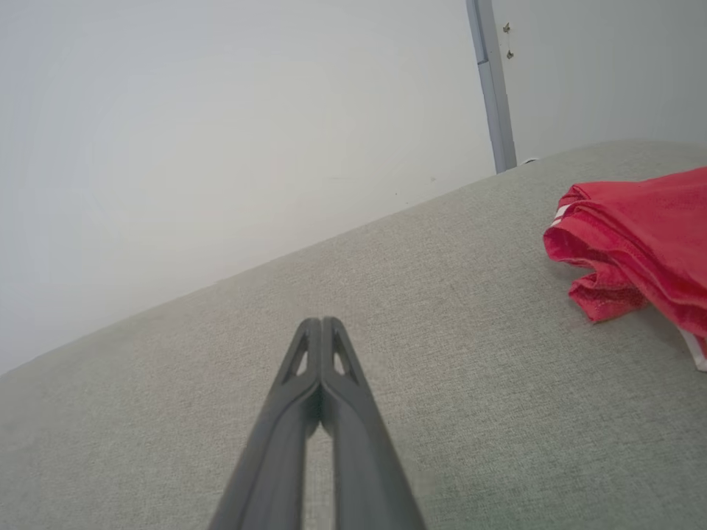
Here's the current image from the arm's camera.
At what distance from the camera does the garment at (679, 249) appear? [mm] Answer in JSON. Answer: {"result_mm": 201}
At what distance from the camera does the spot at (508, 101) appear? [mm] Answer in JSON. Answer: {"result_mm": 620}
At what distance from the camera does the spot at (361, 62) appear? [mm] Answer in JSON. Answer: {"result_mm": 535}
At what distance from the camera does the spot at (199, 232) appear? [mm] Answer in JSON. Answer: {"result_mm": 647}
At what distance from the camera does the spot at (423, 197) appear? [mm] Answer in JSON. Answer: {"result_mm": 651}
